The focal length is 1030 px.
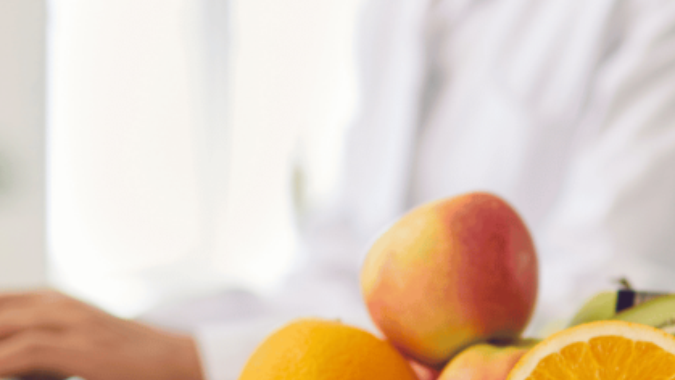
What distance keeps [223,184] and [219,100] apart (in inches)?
9.4

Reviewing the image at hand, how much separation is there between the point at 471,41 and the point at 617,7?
0.24 m

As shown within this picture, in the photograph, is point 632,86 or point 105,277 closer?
point 632,86

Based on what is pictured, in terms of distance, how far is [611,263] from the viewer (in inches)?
41.1

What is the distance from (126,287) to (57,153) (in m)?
0.38

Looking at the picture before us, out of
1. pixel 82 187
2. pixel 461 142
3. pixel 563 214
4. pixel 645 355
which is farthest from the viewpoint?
pixel 82 187

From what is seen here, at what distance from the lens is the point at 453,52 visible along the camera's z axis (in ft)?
4.80

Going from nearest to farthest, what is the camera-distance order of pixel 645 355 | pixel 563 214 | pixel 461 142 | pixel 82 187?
1. pixel 645 355
2. pixel 563 214
3. pixel 461 142
4. pixel 82 187

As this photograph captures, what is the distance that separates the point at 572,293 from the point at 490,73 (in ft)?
1.54

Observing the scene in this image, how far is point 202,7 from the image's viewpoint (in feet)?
9.54

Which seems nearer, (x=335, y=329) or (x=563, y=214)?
(x=335, y=329)

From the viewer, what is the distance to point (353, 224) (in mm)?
1528

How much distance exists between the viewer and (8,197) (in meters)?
2.26

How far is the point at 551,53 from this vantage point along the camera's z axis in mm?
1323

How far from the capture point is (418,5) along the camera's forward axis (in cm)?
150

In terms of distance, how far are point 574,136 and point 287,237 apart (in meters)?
1.75

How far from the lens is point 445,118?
4.71ft

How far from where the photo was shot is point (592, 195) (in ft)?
3.62

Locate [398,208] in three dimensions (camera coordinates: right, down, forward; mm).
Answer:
(85, 26, 1408)

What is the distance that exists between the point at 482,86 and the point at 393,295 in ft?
3.01

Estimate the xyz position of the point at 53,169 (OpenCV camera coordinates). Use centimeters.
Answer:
(-69, -5, 256)

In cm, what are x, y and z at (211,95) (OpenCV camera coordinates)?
(-35, -26, 292)

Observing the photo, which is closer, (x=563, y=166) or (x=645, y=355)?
(x=645, y=355)
